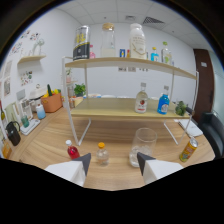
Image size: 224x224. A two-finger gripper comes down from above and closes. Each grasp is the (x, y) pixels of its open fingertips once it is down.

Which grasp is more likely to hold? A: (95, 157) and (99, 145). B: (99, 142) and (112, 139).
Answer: A

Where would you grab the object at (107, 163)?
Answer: [[91, 150], [113, 152]]

